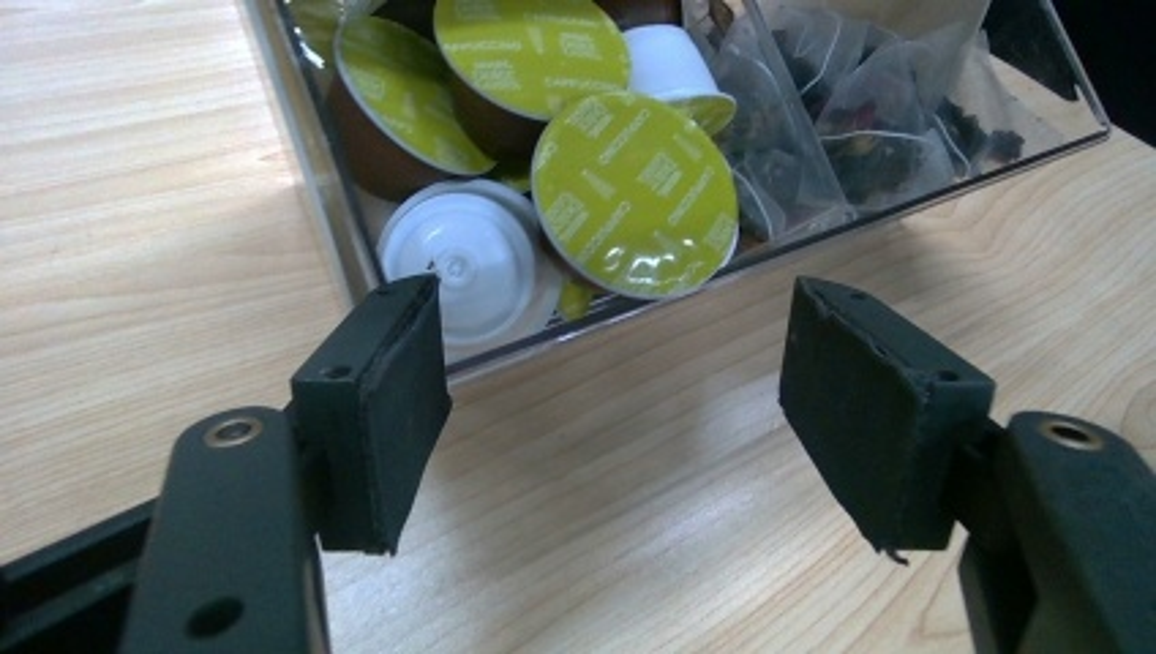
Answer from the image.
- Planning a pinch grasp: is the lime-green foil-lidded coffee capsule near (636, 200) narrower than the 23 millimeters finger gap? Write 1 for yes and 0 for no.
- 0
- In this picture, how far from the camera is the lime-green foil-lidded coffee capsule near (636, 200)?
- 0.14 meters from the camera.
